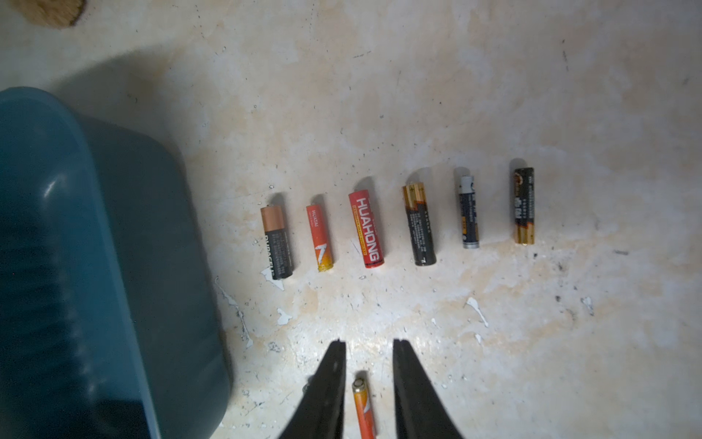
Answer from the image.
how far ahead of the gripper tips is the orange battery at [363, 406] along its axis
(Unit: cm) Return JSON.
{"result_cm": 3.5}
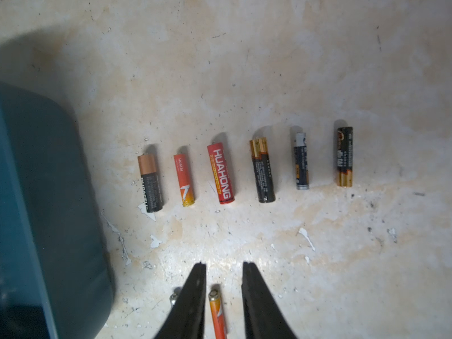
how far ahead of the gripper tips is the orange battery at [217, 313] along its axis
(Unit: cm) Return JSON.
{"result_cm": 3.4}
